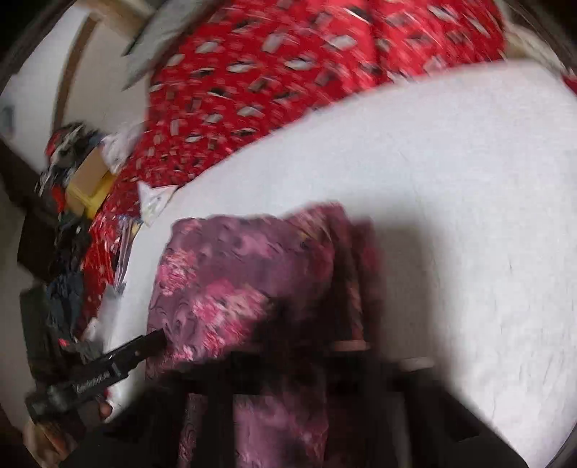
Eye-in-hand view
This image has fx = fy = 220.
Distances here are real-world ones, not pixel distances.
**Measure the straight-line distance from point [196, 229] to point [226, 173].**
About 21.3 cm.

**What's the distance between point [269, 161] and point [185, 128]?**
~28.3 cm

**Seen from the camera, which is farther off, point [196, 229] or point [223, 157]?**
My answer is point [223, 157].

**Seen from the camera, which is farther off, point [201, 285] or point [185, 128]?**
Point [185, 128] is more distant.

**Between point [291, 421] and point [226, 173], how much farther out is the latter?**
Roughly 29.6 cm.

**How far into the scene is point [269, 161], counting from the camera?**
Close to 30.5 cm.

**need distance point [291, 421] to point [201, 285]**
The distance is about 12.1 cm.

